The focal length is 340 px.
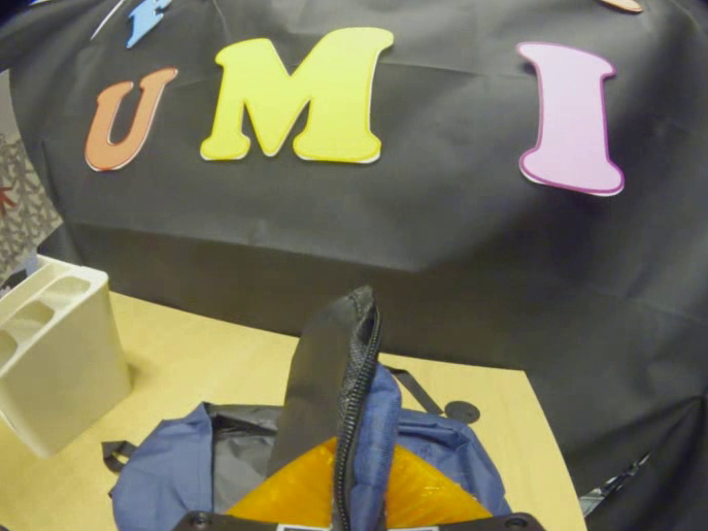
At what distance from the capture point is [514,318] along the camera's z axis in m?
0.485

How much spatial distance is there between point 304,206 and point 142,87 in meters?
0.587

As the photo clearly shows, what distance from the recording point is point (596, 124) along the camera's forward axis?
1.142 feet

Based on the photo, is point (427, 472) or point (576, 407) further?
point (576, 407)

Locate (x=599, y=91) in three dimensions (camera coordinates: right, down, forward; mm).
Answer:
(370, -322, 330)

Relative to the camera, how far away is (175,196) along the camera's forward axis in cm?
59.1

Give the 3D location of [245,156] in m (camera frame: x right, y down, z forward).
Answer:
(-0.195, -0.227, 0.546)

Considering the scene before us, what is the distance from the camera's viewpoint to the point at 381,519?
7.1 centimetres

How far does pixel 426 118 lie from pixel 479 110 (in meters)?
0.083

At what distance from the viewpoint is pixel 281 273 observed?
0.558 m

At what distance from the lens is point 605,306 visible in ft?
1.367

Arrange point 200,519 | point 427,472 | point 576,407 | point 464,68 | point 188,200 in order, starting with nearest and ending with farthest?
point 200,519
point 427,472
point 464,68
point 576,407
point 188,200

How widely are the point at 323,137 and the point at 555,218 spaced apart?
0.386m

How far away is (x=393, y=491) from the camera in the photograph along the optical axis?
0.088m

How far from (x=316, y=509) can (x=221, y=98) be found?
700mm

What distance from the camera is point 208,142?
0.560 meters

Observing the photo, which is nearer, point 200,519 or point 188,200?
point 200,519

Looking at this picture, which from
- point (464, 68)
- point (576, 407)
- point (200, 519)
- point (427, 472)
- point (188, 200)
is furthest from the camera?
point (188, 200)

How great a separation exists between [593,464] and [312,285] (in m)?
0.746

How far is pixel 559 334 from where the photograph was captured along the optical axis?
0.466 meters

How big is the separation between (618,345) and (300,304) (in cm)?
57.4

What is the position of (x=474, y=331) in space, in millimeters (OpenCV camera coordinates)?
(203, 123, 515)

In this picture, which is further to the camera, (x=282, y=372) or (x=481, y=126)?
(x=282, y=372)
